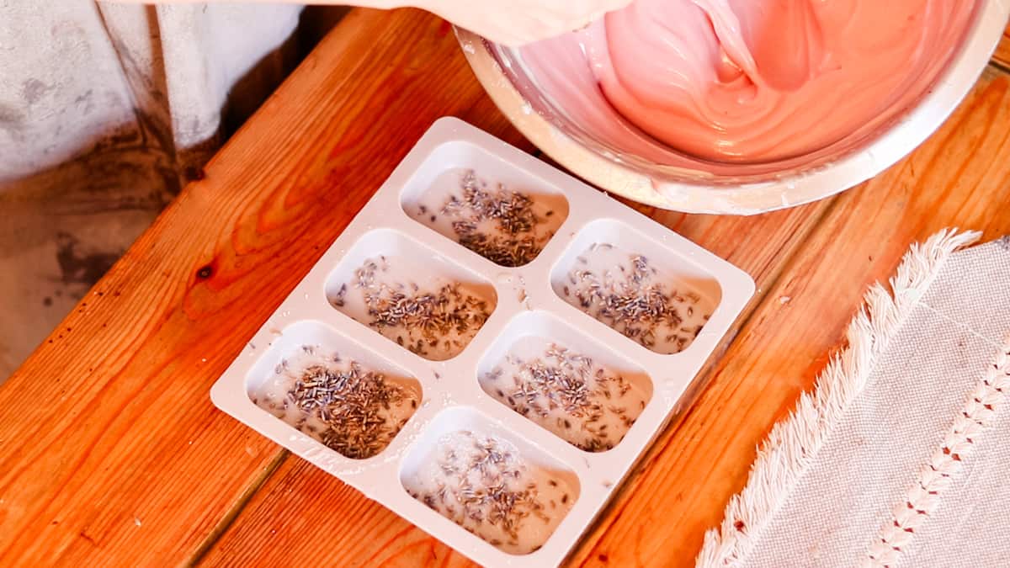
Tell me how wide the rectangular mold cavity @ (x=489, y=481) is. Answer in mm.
About 49 millimetres.
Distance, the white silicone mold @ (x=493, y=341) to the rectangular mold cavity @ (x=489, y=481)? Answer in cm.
About 6.7 centimetres.
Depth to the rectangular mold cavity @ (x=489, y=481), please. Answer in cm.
About 72.6 centimetres.
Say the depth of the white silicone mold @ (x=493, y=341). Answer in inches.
About 29.0 inches.
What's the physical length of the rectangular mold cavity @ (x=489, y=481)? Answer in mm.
About 79 millimetres.
